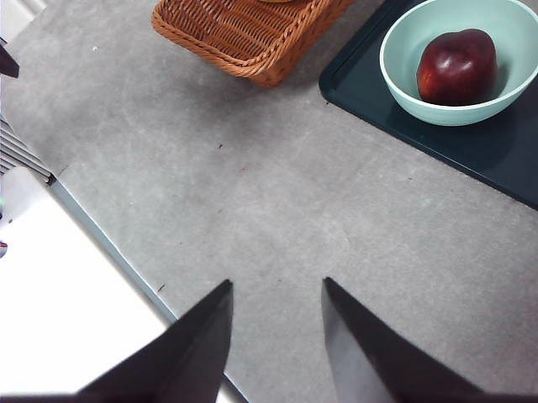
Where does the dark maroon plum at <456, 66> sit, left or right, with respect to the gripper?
Right, as far as I can tell.
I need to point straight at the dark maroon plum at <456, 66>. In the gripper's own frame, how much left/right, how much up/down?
The gripper should go 13.9 cm right and 6.2 cm up.
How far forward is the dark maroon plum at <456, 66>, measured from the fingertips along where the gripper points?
20.8 cm or so.
